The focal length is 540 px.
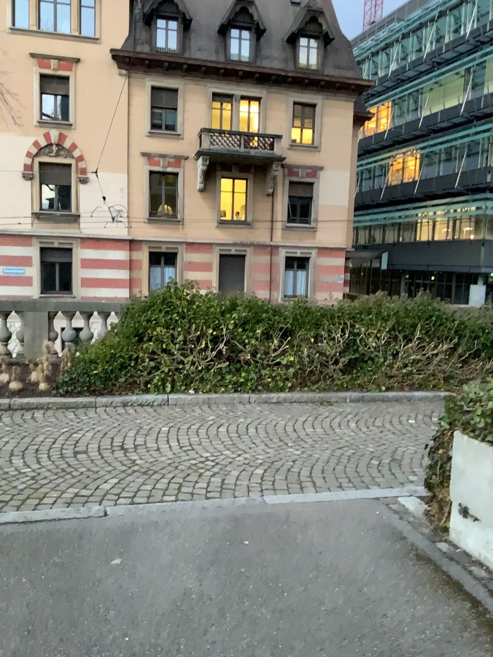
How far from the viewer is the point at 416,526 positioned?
3365mm

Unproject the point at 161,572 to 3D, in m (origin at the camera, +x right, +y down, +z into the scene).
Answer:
(-0.43, 1.30, 2.80)

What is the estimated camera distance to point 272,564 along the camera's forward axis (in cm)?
293

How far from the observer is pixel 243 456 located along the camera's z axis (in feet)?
15.4

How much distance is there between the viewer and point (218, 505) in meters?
3.65

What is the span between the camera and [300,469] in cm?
457

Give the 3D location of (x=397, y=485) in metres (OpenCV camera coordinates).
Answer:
(1.23, 1.33, 4.40)

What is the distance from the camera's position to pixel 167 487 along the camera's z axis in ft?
13.4

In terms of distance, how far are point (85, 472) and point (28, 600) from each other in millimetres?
1849

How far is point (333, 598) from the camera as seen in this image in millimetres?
2621

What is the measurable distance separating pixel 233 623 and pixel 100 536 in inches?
45.5

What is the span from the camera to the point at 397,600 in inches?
105

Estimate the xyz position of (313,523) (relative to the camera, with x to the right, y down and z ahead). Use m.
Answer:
(0.42, 1.26, 3.39)

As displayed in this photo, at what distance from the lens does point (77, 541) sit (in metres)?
3.09
